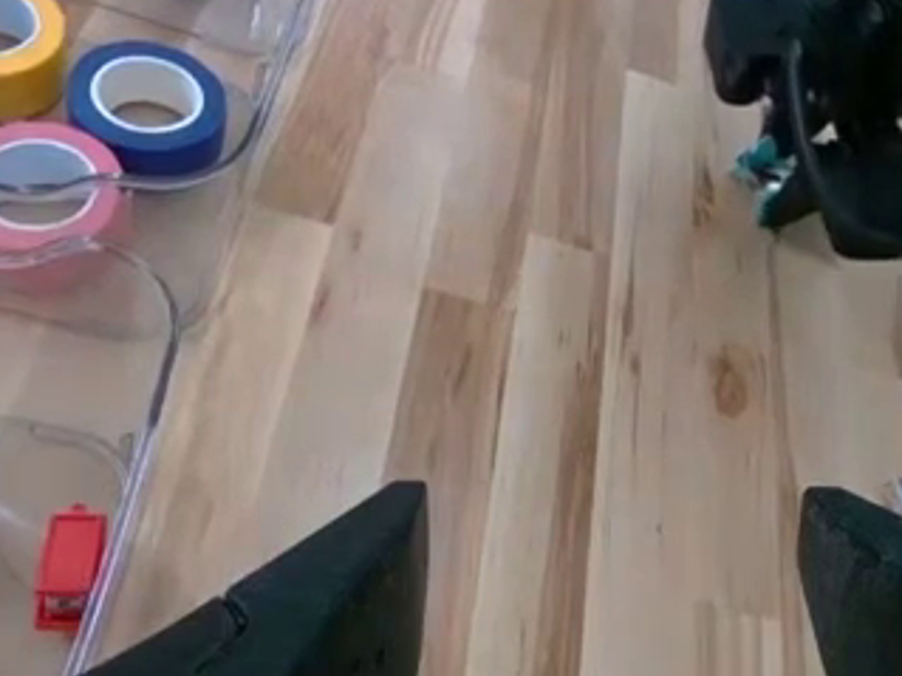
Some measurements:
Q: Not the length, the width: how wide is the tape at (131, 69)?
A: Close to 62 millimeters.
